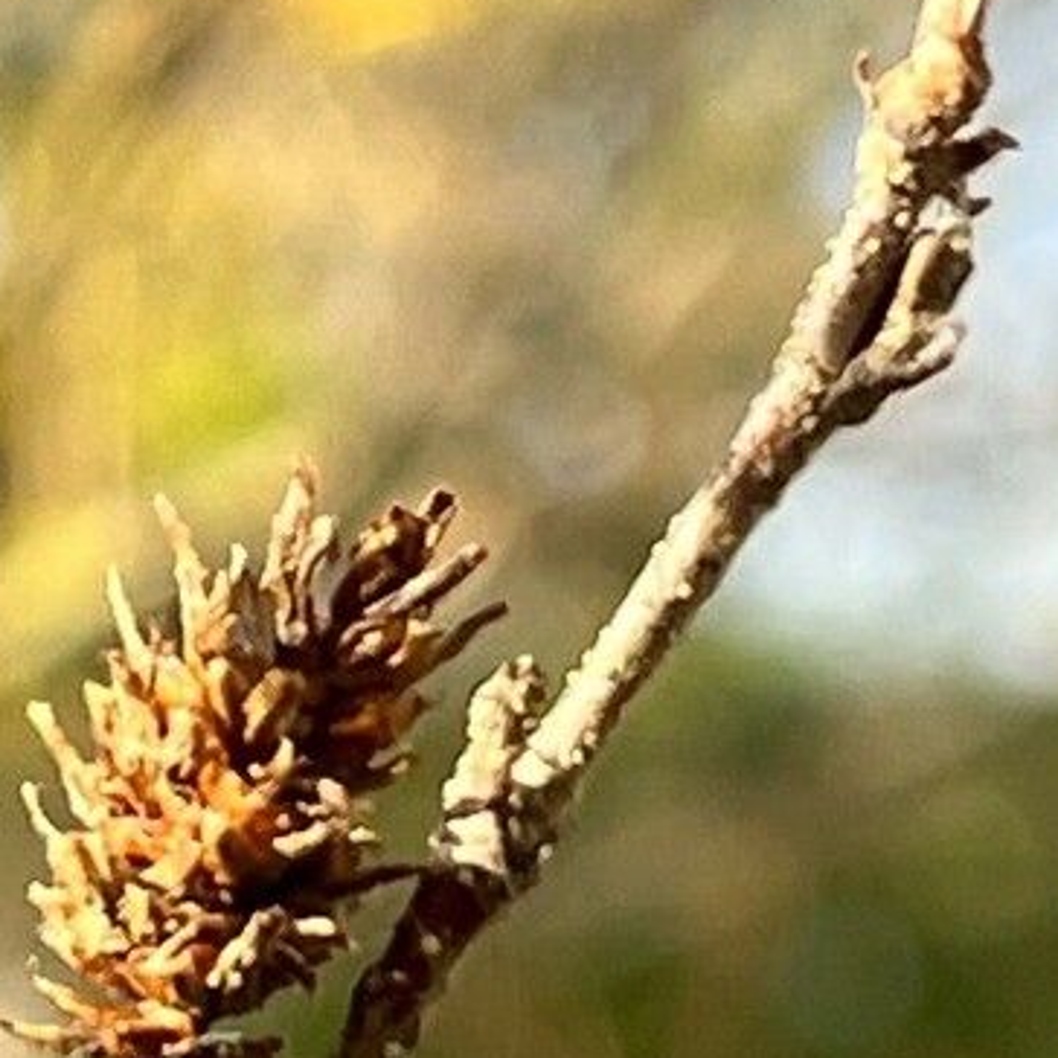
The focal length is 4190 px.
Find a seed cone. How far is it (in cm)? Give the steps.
Location: (236, 783)
Opposite edges: (97, 1056), (434, 492)
Apparent size = √((434 − 97)² + (1056 − 492)²) = 657 px
Physical size ≈ 1.9 cm
Depth = focal length × physical size / apparent size = 4190 × 1.9 / 657 = 12.1 cm
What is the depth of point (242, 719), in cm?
12.2
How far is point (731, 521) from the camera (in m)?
0.120
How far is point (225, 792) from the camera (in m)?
0.122
